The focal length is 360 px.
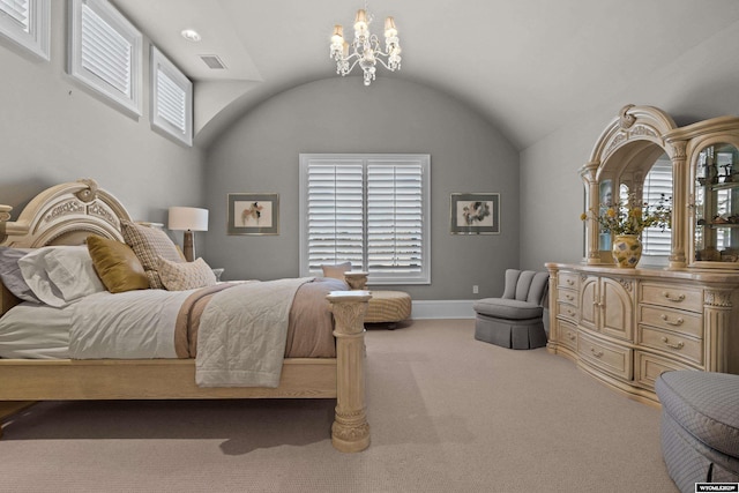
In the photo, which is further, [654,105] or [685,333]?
[654,105]

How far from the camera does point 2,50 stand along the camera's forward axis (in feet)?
7.48

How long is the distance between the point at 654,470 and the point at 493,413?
0.81 metres

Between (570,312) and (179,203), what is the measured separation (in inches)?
178

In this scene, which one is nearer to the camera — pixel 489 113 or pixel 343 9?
pixel 343 9

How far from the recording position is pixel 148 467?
1.75m

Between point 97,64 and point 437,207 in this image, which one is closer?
point 97,64

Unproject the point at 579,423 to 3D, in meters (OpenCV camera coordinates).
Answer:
(1.27, 1.07, 2.18)

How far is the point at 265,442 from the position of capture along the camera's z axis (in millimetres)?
1973

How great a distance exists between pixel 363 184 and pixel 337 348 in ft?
11.8

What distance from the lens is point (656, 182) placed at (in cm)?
291

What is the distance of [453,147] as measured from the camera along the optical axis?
527 cm

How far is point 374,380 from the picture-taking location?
287 cm

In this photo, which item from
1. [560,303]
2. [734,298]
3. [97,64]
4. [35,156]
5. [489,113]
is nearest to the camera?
[734,298]

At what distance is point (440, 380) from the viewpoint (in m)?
2.87

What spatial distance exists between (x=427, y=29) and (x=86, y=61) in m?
3.18

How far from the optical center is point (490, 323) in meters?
3.97

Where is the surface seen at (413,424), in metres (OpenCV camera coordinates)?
(0.27, 1.06, 2.15)

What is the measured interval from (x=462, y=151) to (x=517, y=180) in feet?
3.08

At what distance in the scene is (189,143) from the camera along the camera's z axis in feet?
15.0

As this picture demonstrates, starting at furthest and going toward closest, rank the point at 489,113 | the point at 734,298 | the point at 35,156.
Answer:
the point at 489,113, the point at 35,156, the point at 734,298

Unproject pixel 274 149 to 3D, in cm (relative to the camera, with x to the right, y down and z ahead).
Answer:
(-137, -140, 518)

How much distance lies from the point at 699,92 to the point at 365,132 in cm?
362
